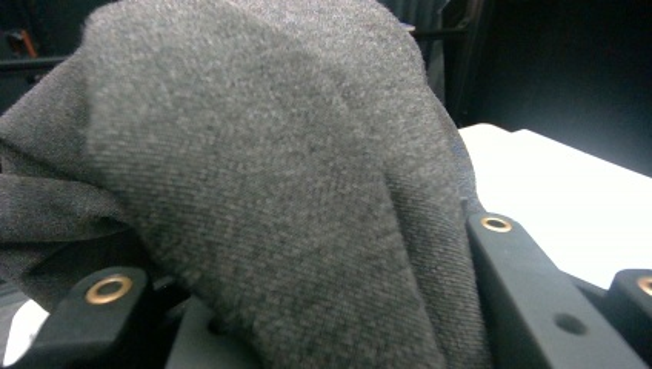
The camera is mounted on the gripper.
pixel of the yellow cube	No yellow cube visible.
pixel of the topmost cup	Topmost cup not visible.
point (589,268) z distance from camera	41 cm.
point (285,94) range from camera	6 cm.
pixel of the cloth	(269,154)
